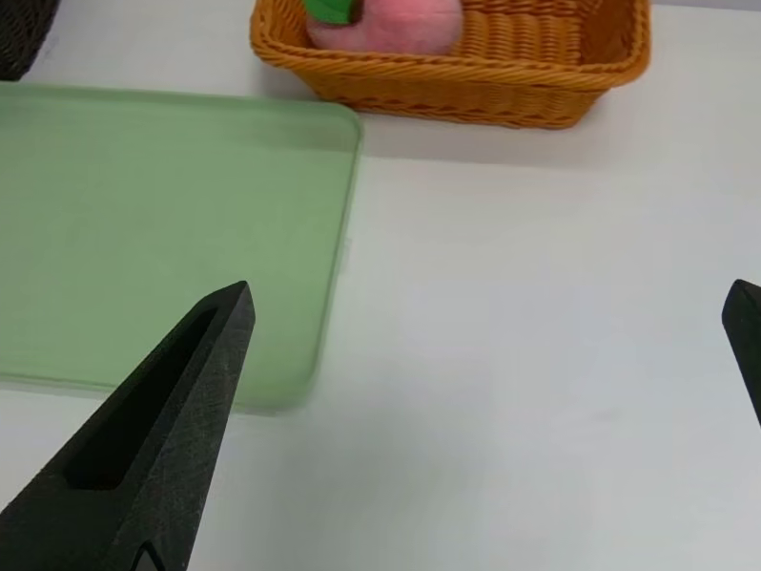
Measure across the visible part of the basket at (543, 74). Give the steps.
True span ≈ 27.9 cm
Edge pixels: (257, 54), (649, 54)
Span in the image = 649 − 257 = 392 px
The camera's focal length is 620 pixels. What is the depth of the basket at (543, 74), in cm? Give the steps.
Distance = focal length × true span ÷ span in the image = 620 × 27.9 ÷ 392 = 44.1 cm
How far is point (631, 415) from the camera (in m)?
0.415
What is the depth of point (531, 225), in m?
0.478
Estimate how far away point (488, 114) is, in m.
0.503
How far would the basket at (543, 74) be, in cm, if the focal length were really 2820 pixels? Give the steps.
Distance = focal length × true span ÷ span in the image = 2820 × 27.9 ÷ 392 = 200.7 cm
